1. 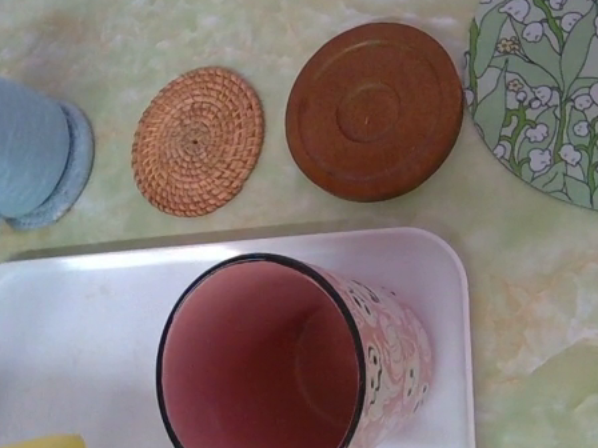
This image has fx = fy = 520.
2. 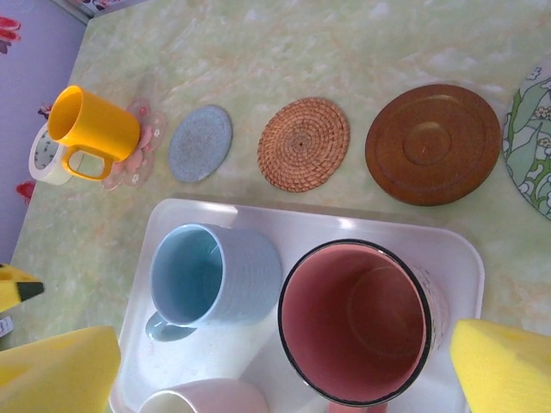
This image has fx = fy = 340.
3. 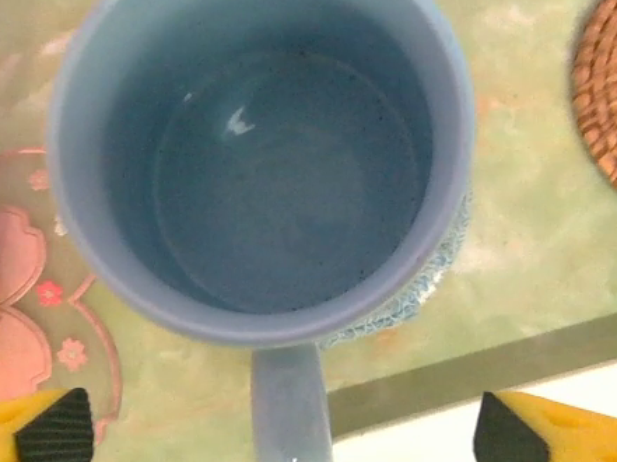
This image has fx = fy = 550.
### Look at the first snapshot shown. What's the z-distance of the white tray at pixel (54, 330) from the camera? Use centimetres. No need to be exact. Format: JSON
{"estimate_cm": 39}

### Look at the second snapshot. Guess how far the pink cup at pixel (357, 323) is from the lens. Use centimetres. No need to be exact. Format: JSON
{"estimate_cm": 28}

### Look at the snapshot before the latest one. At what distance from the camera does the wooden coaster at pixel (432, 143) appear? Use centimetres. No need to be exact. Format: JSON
{"estimate_cm": 29}

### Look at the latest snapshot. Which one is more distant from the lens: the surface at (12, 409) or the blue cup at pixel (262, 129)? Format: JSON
{"estimate": "blue cup at pixel (262, 129)"}

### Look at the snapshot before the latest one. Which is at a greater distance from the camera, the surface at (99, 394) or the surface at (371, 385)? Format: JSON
{"estimate": "surface at (371, 385)"}

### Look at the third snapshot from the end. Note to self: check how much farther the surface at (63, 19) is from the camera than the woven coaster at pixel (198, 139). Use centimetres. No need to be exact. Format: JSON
{"estimate_cm": 10}

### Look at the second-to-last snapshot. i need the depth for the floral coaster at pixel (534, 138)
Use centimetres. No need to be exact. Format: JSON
{"estimate_cm": 26}

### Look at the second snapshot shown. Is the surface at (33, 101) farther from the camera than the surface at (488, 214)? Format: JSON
{"estimate": true}

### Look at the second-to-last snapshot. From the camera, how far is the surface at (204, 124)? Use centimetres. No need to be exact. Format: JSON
{"estimate_cm": 44}

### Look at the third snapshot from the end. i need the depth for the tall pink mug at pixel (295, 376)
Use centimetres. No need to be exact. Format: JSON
{"estimate_cm": 29}

